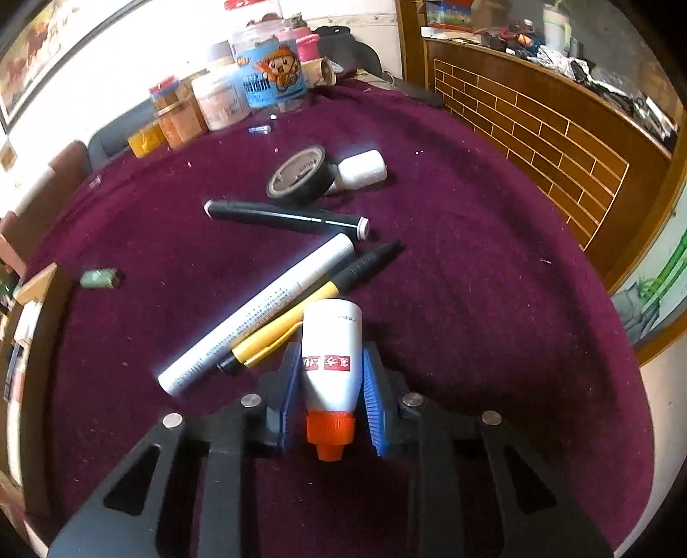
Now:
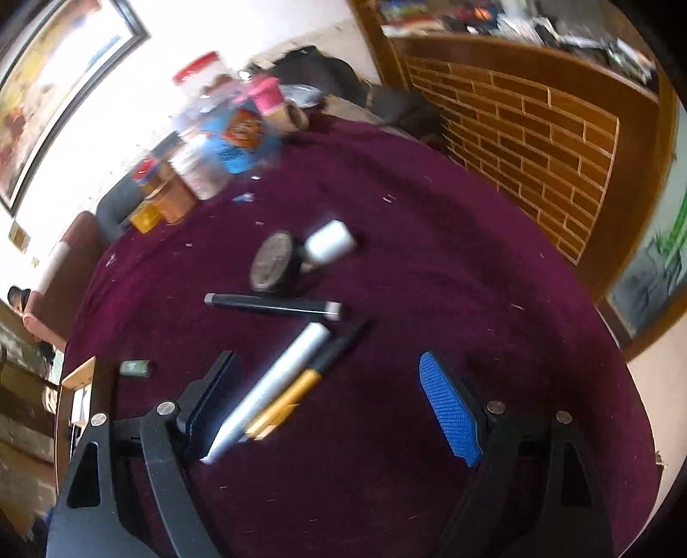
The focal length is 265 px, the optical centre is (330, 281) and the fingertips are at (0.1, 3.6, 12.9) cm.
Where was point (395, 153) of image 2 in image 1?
[428, 116]
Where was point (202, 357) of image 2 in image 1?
[183, 268]
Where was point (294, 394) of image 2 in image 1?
[304, 310]
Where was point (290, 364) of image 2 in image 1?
[306, 275]
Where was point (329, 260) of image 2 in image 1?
[357, 186]
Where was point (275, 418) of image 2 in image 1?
[275, 338]
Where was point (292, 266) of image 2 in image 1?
[322, 178]
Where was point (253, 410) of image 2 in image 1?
[246, 326]
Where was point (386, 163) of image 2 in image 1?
[421, 122]
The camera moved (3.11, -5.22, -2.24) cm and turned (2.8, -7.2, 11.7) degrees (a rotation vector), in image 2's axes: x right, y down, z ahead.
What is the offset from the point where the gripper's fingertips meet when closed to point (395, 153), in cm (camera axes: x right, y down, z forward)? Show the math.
Match in image 1: (428, 116)
Lens distortion: too large to triangulate
Depth by eye ≈ 24.8 cm
Right of the camera ≈ 6.8 cm
Down from the camera ≈ -13.4 cm
Offset = (right, down, depth) − fingertips = (6.8, -13.4, 24.8) − (0.1, 3.6, 12.9) = (6.7, -17.0, 11.9) cm
Between the fingers? no
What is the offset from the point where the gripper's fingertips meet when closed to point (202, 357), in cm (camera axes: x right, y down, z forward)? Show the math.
Match in image 1: (183, 268)
Lens distortion: too large to triangulate
Depth by eye ≈ 21.7 cm
Right of the camera ≈ -11.9 cm
Down from the camera ≈ 7.0 cm
Offset = (right, down, depth) − fingertips = (-11.9, 7.0, 21.7) − (0.1, 3.6, 12.9) = (-12.0, 3.4, 8.8) cm
Between the fingers? no
